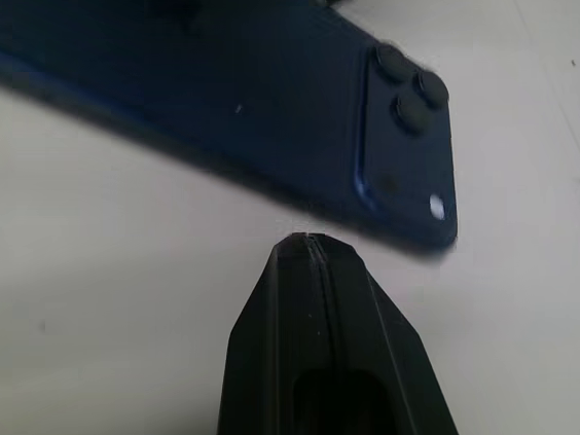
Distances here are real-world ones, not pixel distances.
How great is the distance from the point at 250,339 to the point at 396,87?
11.3cm

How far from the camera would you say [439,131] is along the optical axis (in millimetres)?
149

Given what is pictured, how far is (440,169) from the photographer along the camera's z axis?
14.1cm

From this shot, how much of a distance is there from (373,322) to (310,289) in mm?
11

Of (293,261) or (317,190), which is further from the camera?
(317,190)

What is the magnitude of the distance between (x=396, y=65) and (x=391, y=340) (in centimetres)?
11.4

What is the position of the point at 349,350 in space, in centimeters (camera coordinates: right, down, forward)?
(0.9, 1.9, 5.9)

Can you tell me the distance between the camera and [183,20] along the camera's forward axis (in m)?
0.11

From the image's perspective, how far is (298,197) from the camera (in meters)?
0.11

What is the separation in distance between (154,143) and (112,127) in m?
0.01

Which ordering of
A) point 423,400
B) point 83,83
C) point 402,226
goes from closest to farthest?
point 423,400
point 83,83
point 402,226

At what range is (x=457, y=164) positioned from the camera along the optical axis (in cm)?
16.2

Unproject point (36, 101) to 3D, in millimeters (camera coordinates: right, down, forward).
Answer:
(-60, -27, 92)

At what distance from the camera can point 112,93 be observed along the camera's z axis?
0.09 metres

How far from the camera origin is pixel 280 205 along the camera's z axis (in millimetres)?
115

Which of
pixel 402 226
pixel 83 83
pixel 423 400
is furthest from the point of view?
pixel 402 226

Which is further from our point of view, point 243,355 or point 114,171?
point 114,171

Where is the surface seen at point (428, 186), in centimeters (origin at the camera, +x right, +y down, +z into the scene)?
(4.5, -1.0, 13.5)

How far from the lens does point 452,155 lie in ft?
0.54

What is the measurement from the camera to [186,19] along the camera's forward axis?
0.11m

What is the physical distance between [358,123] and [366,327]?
82mm

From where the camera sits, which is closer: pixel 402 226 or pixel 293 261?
pixel 293 261

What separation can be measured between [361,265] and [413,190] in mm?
63
